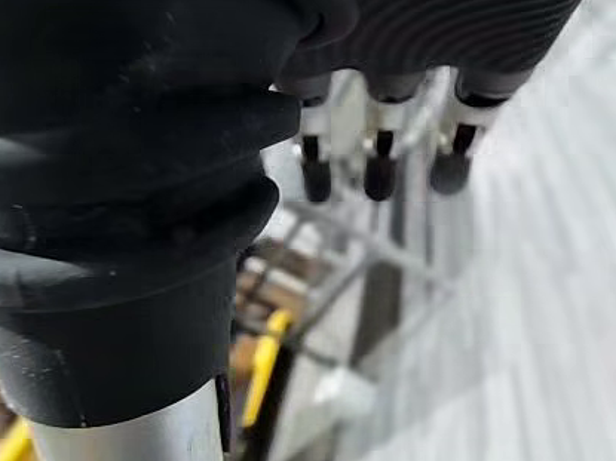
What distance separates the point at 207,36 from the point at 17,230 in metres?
0.034

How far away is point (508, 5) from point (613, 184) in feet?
3.621

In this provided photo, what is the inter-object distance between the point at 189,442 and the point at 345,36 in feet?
0.259

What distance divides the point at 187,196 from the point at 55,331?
30mm

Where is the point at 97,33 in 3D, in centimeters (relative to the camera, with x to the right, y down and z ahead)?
(-2.0, -1.9, 4.4)

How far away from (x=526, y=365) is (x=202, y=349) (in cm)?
100.2

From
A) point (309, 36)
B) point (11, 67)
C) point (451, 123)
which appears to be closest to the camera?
point (11, 67)

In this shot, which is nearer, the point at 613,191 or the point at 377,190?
the point at 377,190

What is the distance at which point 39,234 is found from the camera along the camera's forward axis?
0.058m

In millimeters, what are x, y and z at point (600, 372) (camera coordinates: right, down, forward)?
(512, 249, 761)

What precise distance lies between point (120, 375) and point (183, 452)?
0.080 feet

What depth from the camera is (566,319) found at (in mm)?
887

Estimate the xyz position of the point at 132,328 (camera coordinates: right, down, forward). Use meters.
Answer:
(-0.027, 0.015, 0.069)

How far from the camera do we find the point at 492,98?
0.097 metres

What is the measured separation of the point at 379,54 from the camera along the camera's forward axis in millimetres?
73

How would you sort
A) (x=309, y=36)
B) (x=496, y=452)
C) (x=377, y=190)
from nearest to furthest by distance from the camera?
(x=309, y=36) < (x=377, y=190) < (x=496, y=452)

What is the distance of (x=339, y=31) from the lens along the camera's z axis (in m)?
0.062

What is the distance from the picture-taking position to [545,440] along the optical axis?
0.792 metres

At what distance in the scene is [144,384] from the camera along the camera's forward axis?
77 mm

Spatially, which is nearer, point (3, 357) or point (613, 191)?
point (3, 357)

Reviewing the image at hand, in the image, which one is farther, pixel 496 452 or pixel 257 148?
pixel 496 452

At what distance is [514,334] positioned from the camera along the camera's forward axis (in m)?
1.002

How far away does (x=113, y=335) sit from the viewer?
69mm
